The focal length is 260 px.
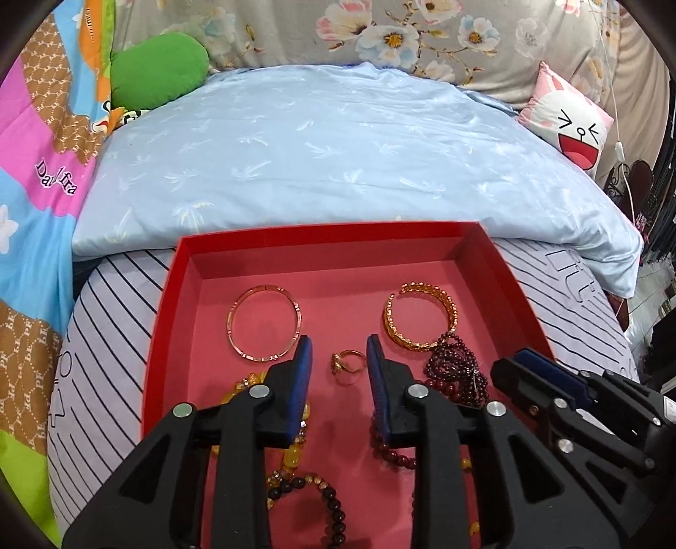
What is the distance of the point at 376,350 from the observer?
10.6 centimetres

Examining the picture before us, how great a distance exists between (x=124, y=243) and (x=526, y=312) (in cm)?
34.5

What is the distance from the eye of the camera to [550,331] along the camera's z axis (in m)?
0.18

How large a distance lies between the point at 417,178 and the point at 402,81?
64.1 centimetres

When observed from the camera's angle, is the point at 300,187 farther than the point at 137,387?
Yes

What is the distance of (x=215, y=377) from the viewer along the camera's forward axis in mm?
151

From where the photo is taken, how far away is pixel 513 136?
0.50 meters

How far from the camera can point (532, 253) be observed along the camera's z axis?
9.86 inches

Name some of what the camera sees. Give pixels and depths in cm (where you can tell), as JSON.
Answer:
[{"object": "red tray", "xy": [169, 304], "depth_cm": 13.9}, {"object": "gold ring", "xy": [349, 362]}]

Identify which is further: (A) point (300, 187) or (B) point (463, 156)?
(B) point (463, 156)

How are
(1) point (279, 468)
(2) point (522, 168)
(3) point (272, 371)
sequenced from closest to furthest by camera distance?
(3) point (272, 371), (1) point (279, 468), (2) point (522, 168)

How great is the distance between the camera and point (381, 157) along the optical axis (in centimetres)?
28.0

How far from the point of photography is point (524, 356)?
0.391 feet

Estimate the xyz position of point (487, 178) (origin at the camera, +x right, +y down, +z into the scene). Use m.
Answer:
(0.196, -0.126, 0.285)

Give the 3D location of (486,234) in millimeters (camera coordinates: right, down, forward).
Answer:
(121, -33, 187)

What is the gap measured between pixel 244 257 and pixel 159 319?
0.268 ft

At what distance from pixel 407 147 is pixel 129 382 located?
15.48 inches

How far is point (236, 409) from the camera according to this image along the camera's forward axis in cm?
6.7
